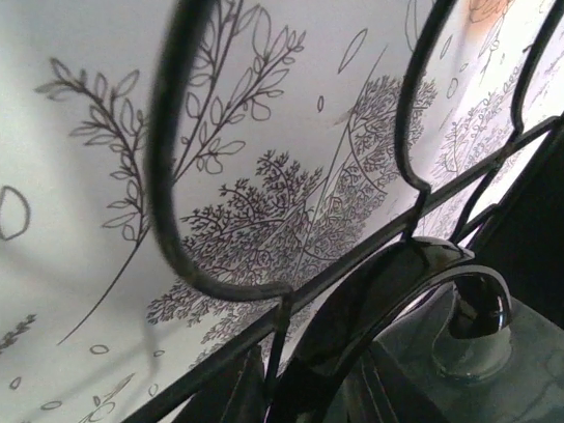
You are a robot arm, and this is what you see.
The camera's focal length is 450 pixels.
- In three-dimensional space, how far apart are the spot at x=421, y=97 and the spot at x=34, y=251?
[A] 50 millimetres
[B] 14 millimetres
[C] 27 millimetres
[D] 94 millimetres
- D
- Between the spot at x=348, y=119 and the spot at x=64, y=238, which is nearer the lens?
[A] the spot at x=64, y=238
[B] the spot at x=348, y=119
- A
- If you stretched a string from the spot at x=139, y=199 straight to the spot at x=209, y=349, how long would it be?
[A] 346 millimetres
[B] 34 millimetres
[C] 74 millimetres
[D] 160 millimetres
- C
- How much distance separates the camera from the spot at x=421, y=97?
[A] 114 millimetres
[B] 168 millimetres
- A
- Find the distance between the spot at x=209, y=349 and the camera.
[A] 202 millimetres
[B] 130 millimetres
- B
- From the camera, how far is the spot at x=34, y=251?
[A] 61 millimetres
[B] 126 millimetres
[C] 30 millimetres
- A
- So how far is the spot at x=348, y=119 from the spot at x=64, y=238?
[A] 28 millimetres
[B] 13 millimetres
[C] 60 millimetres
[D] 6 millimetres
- C
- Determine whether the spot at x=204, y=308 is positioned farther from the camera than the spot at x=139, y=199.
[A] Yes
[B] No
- A
